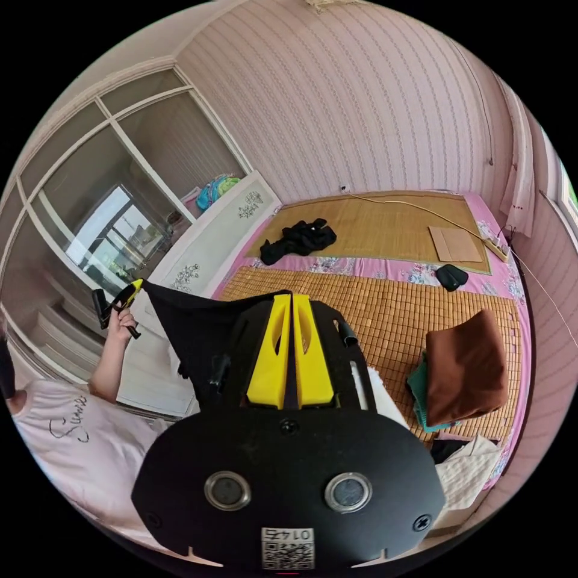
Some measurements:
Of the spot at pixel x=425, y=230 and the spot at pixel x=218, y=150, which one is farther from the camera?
the spot at pixel x=218, y=150
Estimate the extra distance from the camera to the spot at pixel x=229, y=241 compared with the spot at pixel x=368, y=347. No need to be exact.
approx. 0.9 m
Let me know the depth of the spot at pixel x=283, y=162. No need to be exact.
approx. 1.5 m
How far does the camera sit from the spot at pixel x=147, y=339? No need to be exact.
approx. 1.2 m
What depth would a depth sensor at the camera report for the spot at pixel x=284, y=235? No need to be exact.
approx. 1.5 m
